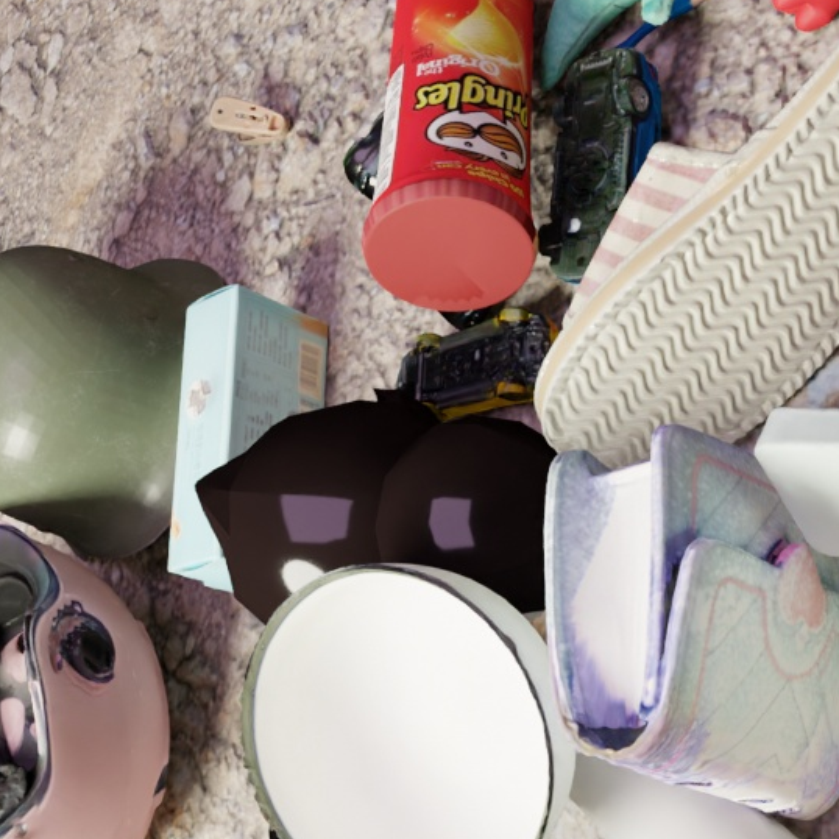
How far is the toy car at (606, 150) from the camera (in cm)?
72.3
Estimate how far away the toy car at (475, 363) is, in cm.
76.8
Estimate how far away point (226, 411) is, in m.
0.828
